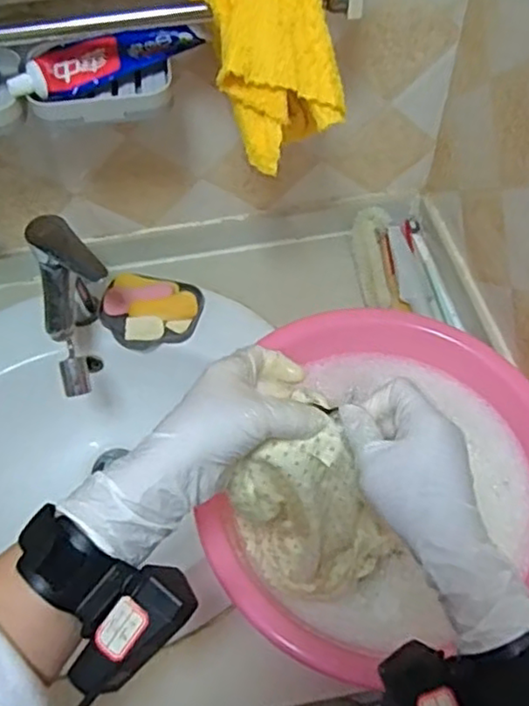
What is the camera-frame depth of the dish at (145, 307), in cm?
80.7
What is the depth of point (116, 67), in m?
0.575
